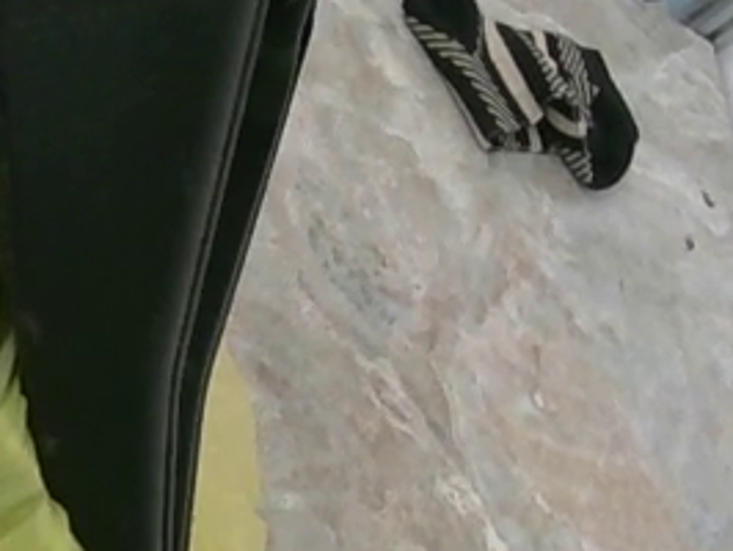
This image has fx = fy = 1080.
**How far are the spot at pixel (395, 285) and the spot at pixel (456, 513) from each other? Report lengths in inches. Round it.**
4

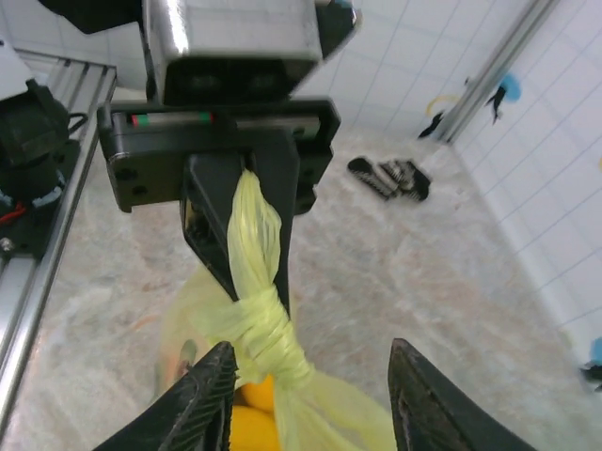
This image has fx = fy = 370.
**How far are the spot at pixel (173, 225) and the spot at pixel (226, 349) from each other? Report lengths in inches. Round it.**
17

